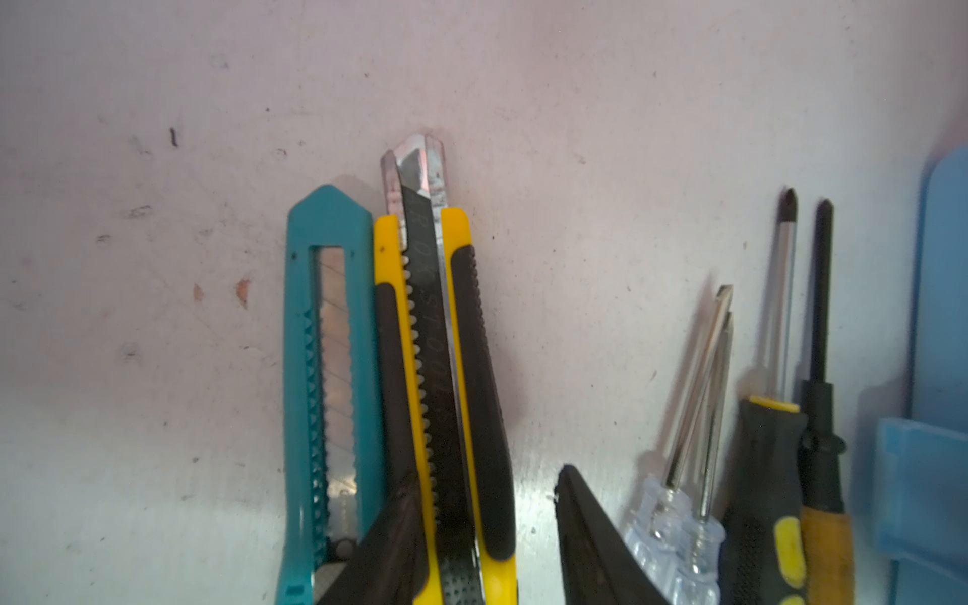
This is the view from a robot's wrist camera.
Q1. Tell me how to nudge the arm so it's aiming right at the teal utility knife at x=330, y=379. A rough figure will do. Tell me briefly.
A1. That's 5cm left and 2cm up.

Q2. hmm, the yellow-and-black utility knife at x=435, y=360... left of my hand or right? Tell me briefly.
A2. Going by the photo, left.

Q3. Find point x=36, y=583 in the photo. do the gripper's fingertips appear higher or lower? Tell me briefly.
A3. In the photo, the gripper's fingertips appear higher than point x=36, y=583.

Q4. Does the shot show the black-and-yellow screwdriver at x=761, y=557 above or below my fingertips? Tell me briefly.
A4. The black-and-yellow screwdriver at x=761, y=557 appears below the fingertips in the shot.

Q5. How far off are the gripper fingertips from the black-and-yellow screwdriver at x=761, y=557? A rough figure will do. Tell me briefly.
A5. I estimate 10cm.

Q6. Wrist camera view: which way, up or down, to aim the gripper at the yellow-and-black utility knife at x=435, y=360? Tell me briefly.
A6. The answer is up.

